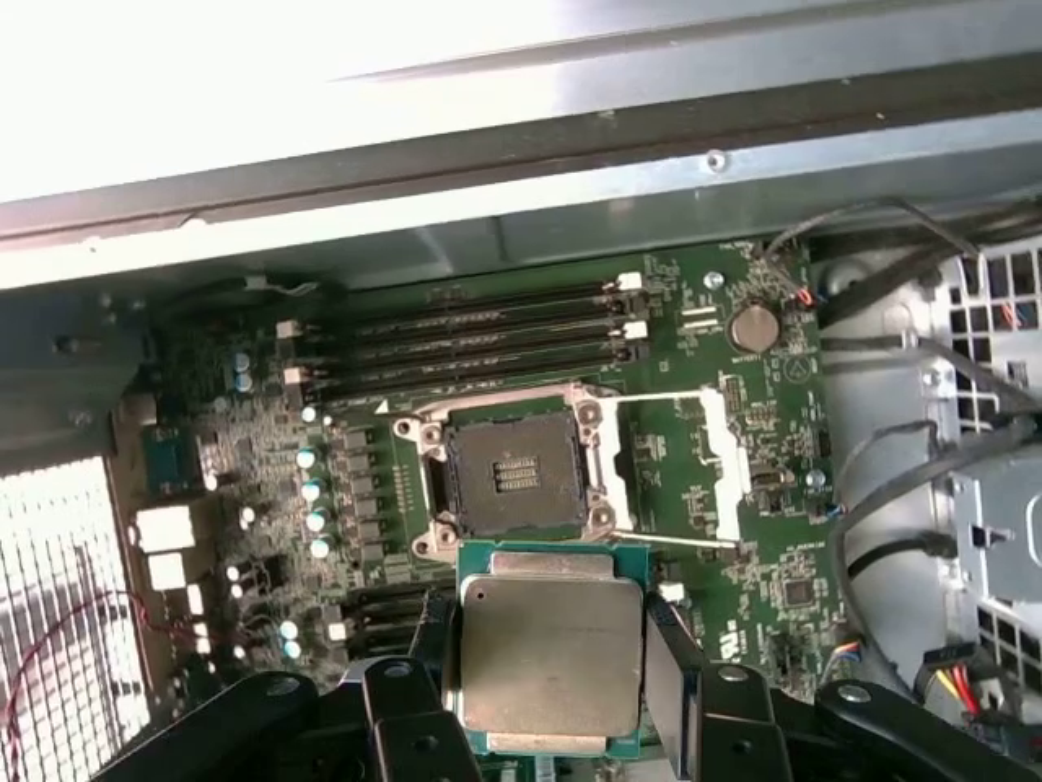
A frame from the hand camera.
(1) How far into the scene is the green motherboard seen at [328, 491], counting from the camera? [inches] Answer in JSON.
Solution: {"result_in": 11.7}
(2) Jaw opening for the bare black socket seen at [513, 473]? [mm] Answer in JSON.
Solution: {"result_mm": 59}
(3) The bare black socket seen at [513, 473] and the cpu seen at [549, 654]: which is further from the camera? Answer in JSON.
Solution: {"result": "bare black socket"}
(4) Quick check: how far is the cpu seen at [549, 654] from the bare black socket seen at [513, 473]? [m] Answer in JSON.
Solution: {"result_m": 0.146}
